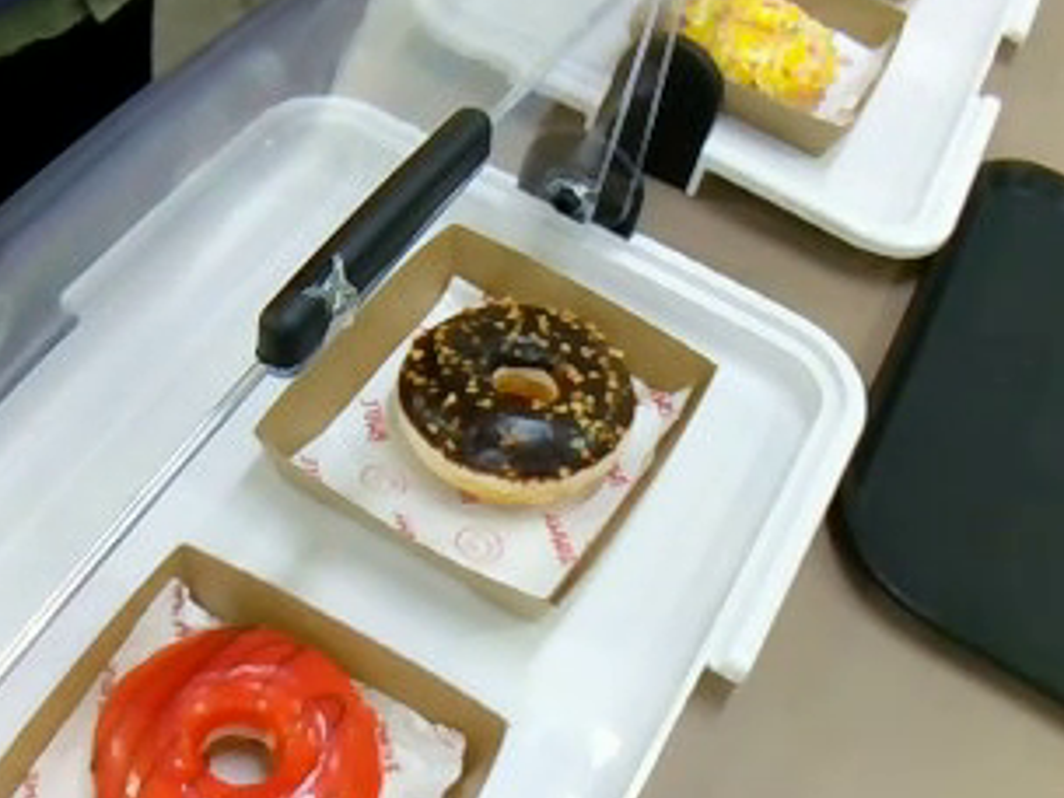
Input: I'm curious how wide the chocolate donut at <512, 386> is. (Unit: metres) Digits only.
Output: 0.09
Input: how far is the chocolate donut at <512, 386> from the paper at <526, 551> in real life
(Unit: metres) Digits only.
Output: 0.06
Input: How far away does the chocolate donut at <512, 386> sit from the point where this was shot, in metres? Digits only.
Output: 0.49
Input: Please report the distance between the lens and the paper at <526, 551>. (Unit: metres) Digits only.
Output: 0.48
